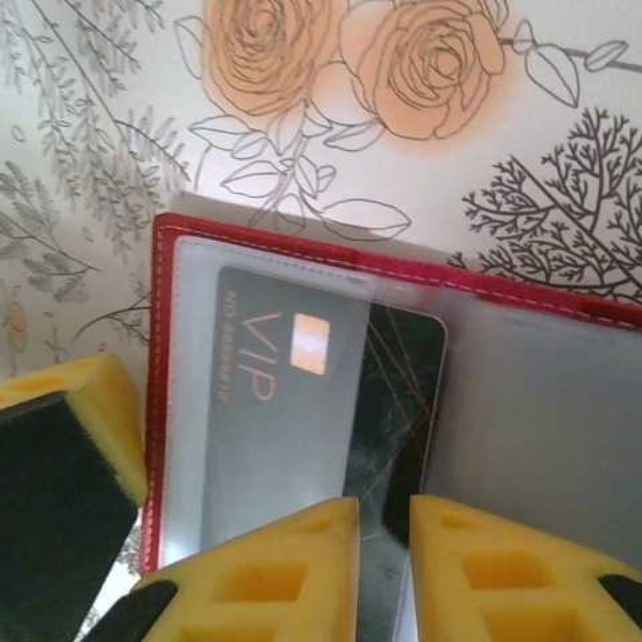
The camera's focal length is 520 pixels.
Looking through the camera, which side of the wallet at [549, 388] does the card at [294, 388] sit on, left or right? left
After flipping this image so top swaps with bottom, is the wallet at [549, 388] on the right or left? right
